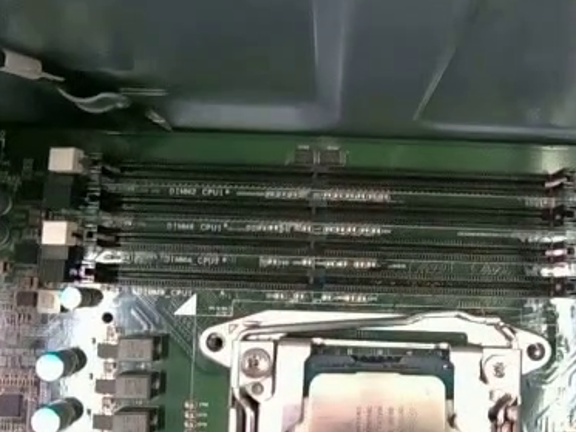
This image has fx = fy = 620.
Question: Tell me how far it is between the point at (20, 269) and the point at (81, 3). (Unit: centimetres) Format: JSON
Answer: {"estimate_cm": 9.7}

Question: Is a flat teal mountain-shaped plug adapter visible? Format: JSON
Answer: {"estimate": false}

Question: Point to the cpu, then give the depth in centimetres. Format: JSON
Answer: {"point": [360, 408], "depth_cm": 16.9}

